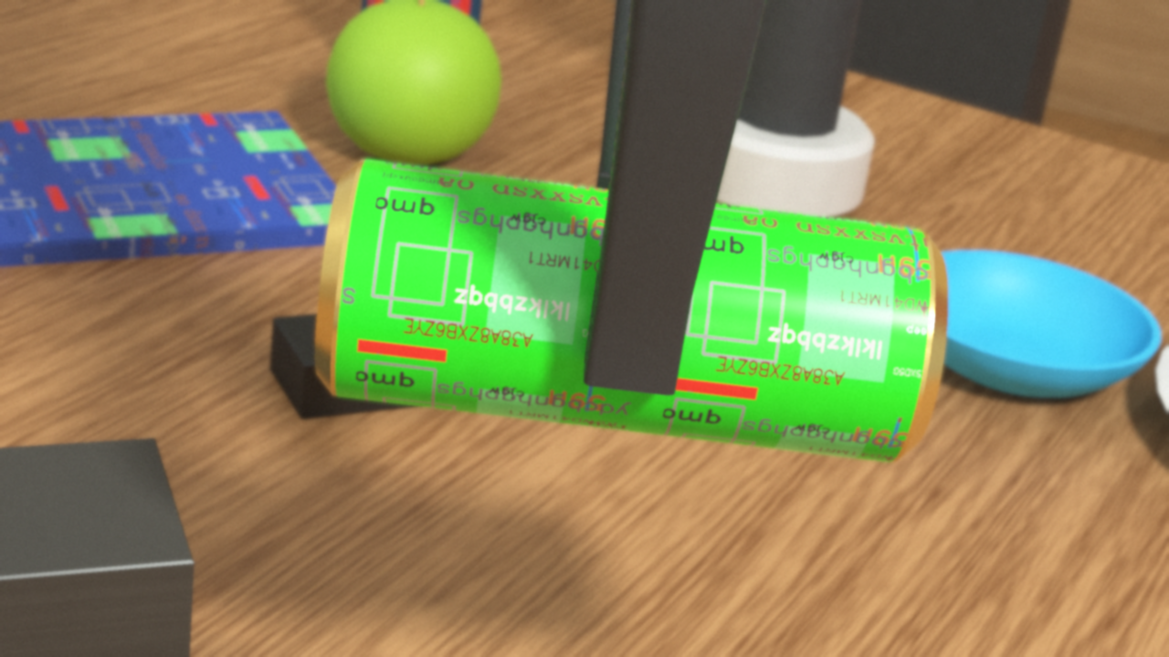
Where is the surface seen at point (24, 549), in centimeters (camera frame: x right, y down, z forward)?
(-13.5, 5.3, 48.0)

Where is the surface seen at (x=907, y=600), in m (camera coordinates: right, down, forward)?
(0.101, 0.085, 0.621)

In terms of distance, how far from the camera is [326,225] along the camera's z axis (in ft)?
2.620

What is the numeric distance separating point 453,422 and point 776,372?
279 millimetres

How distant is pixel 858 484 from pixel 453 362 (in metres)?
0.291

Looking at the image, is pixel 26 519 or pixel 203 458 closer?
pixel 26 519

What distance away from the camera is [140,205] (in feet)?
2.596

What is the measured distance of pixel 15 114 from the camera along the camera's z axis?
2.899 ft

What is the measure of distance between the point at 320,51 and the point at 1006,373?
16.96 inches

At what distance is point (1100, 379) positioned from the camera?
733 mm

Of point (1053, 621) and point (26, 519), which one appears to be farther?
point (1053, 621)

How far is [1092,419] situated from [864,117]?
0.313m

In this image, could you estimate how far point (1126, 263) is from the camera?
89.2cm

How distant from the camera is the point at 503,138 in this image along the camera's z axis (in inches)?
36.73

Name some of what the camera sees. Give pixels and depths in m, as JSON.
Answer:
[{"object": "bowl", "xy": [1041, 326], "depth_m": 0.805}]

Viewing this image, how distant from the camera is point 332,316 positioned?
41.8cm

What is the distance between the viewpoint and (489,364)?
1.385 ft

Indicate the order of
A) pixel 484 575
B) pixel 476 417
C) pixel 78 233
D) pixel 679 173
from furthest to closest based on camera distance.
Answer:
1. pixel 78 233
2. pixel 476 417
3. pixel 484 575
4. pixel 679 173
